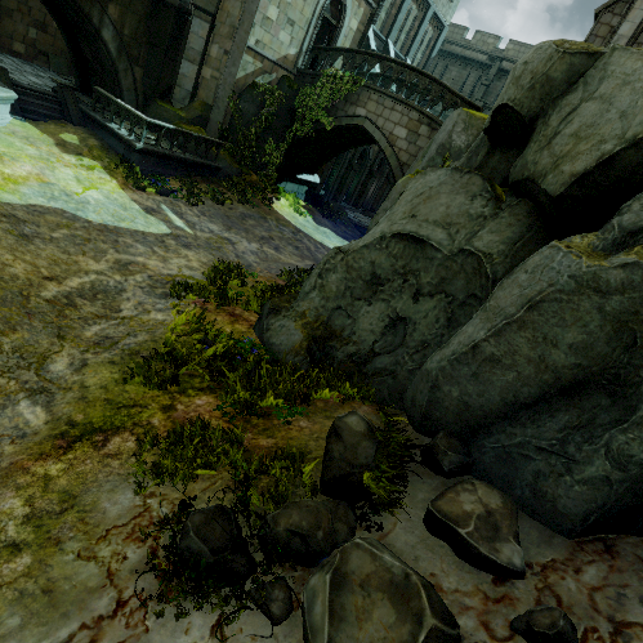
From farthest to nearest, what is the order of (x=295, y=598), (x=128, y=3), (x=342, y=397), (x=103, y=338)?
(x=128, y=3) → (x=103, y=338) → (x=342, y=397) → (x=295, y=598)

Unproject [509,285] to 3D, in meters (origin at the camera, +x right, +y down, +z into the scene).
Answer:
(1.98, -0.39, 4.46)

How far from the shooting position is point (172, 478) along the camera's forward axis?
4324 mm

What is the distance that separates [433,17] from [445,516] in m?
35.8

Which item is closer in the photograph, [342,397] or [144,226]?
[342,397]

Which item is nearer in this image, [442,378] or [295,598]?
[295,598]

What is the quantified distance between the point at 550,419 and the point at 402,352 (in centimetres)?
274

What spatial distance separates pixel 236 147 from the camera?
60.8 feet

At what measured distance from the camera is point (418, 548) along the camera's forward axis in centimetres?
377

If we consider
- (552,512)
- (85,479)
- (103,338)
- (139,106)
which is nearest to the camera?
(552,512)

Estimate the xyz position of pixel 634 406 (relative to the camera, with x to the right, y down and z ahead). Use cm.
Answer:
(267, 73, 366)

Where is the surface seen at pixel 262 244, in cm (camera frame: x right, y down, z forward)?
(-222, -287, 1516)

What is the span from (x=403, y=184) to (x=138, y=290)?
29.0 feet

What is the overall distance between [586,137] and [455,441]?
4.15 metres

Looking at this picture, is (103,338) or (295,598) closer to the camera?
(295,598)

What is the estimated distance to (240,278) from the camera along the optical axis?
10228mm

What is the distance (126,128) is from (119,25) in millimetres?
3757

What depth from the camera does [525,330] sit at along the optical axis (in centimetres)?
419

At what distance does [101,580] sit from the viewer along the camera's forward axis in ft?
11.5

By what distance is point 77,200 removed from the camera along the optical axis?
11.1 meters

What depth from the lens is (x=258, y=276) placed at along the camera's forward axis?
12.4 m

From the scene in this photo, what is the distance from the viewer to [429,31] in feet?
99.9

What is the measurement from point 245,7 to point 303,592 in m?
19.8
